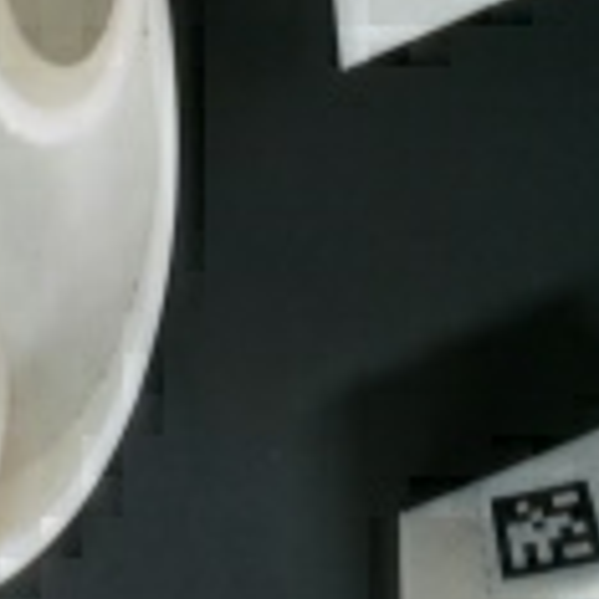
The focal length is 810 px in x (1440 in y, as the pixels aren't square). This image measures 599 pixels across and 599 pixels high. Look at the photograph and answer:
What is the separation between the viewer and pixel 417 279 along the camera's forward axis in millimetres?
185

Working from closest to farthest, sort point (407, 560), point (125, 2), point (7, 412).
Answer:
point (125, 2) → point (7, 412) → point (407, 560)

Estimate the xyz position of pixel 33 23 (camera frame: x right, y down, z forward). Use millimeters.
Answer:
(-53, -31, 159)

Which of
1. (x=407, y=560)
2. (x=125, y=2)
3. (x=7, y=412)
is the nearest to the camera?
(x=125, y=2)

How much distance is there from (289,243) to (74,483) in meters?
0.057

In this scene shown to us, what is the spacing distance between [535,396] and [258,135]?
0.240ft

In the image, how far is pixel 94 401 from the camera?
160 millimetres

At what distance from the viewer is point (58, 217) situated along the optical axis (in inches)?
6.28

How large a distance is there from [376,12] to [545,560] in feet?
0.247

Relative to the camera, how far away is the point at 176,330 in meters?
0.178

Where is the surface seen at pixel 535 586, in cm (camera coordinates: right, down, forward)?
(4.7, 3.2, 16.7)

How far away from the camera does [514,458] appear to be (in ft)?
0.638

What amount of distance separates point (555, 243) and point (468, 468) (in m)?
0.034

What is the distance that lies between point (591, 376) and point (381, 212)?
5.5cm

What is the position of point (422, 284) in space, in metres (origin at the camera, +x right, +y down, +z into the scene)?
(0.027, -0.002, 0.185)

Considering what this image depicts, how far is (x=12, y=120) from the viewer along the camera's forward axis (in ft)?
0.445

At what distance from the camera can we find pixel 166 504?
184 mm

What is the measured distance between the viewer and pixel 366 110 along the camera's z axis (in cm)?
17.7

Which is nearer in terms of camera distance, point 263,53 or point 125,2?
point 125,2

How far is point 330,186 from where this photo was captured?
178 mm

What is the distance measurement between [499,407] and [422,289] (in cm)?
2.5

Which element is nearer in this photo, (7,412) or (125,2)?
(125,2)
